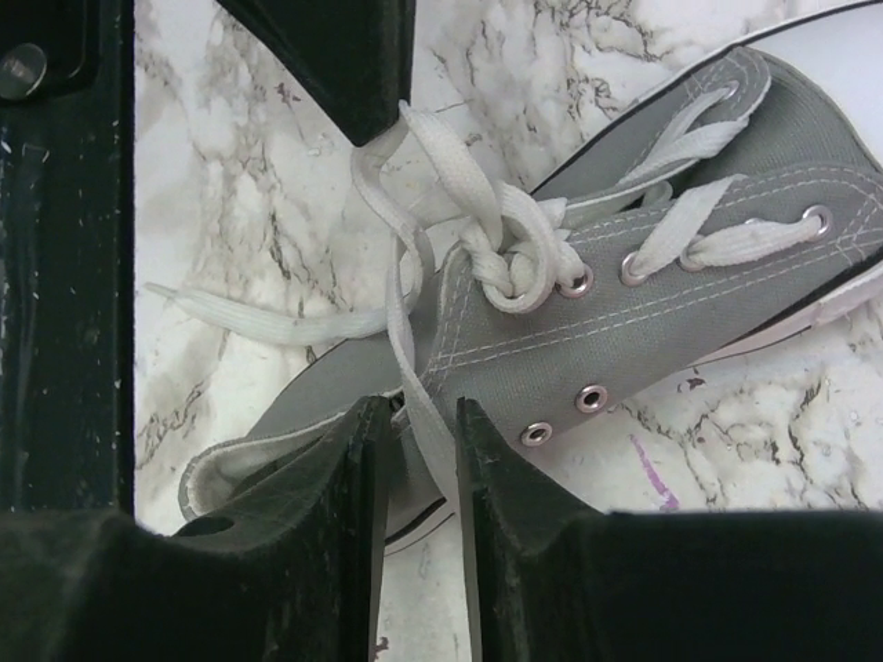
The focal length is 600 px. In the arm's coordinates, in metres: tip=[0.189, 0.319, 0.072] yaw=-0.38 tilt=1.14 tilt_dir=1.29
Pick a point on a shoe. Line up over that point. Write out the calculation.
Shoe: pixel (794, 168)
Spot straight below the gripper: (420, 410)
Gap right in the picture ≈ 0.096 m
Gap up in the picture ≈ 0.059 m
Picture right, in the arm's axes = (cos(yaw), sin(yaw)) = (cos(-0.38), sin(-0.38)) = (0.929, -0.371)
Picture up, in the arm's axes = (-sin(yaw), cos(yaw)) = (0.371, 0.929)
Move = gap right × picture right + gap up × picture up = 0.096 × (0.929, -0.371) + 0.059 × (0.371, 0.929) = (0.111, 0.019) m
New position = tip + move = (0.189, 0.319) + (0.111, 0.019) = (0.300, 0.338) m
Length of the move = √(0.111² + 0.019²) = 0.113 m
Already lined up (within 0.02 m)? 0.113 ≥ 0.02, so no
